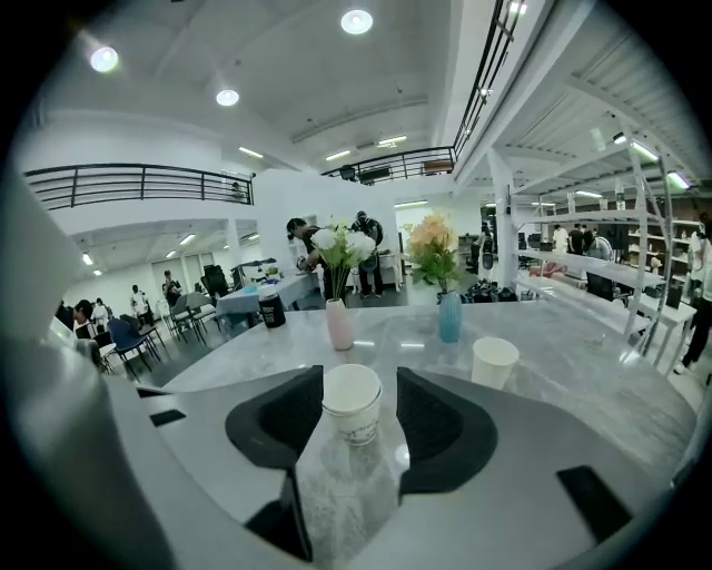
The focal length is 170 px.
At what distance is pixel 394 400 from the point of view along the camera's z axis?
0.795ft

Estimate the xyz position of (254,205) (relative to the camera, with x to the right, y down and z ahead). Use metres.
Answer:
(-2.934, -2.278, 3.948)

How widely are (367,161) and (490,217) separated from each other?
402.6 centimetres

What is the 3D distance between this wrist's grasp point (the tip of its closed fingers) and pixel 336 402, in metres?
0.083

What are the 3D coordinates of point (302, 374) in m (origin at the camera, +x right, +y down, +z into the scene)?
(-0.033, 0.050, 0.087)

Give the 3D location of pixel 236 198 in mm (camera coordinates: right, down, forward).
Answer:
(-3359, -2414, 3655)

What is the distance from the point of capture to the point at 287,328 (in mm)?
570

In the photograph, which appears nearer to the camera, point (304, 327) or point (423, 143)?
point (304, 327)

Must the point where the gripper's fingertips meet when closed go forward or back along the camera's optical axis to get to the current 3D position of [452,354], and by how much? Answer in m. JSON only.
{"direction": "forward", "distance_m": 0.217}

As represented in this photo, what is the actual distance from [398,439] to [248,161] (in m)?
6.866

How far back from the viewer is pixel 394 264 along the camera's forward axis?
3.193 m

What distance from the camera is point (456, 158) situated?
11.602ft

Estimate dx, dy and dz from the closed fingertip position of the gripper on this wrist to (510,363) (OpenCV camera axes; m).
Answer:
(0.216, 0.053, 0.069)

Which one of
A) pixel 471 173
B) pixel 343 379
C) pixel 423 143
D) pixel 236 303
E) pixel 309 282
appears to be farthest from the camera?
pixel 423 143

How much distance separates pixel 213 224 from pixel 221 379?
15.853 ft

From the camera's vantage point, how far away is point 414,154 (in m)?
4.027

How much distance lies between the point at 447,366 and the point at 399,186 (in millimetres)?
4965

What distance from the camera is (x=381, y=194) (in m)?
3.426

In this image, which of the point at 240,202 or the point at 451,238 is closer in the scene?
the point at 451,238

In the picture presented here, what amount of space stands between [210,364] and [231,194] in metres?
5.136

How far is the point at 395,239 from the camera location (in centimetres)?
350.4

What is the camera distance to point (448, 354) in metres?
0.326

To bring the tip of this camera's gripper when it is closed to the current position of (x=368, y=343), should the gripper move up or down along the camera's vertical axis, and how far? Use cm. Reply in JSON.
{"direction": "down", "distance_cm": 9.2}

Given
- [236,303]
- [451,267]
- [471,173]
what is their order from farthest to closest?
[471,173]
[236,303]
[451,267]

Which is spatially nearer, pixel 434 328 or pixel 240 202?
pixel 434 328

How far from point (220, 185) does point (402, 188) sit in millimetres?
4889

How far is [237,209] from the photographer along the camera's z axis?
3571 millimetres
